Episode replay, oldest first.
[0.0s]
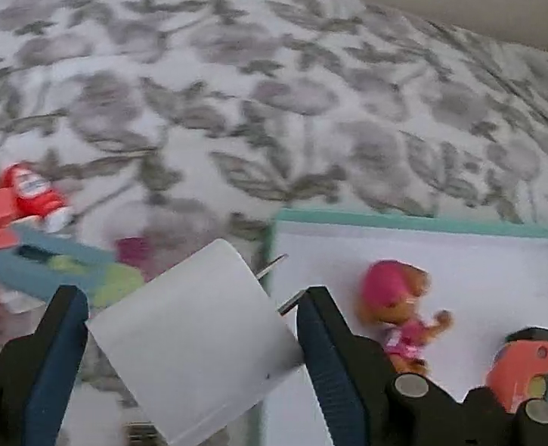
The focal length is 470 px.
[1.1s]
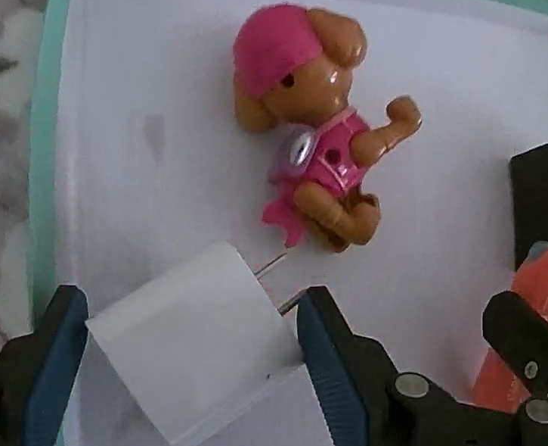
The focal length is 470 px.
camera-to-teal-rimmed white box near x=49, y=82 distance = 0.121 meters
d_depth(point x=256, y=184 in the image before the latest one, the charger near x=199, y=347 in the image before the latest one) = 0.221 meters
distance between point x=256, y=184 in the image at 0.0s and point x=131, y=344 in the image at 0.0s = 0.232 meters
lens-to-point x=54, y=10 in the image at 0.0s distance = 0.368 meters
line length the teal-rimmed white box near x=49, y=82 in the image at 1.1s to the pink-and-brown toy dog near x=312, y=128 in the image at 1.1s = 0.082 meters
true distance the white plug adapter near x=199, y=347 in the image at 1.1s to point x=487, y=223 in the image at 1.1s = 0.135 meters
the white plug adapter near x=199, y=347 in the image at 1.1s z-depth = 0.105 meters
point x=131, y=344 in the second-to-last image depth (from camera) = 0.103 meters
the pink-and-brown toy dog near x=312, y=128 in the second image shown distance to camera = 0.143 meters
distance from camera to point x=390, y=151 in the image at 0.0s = 0.359 meters
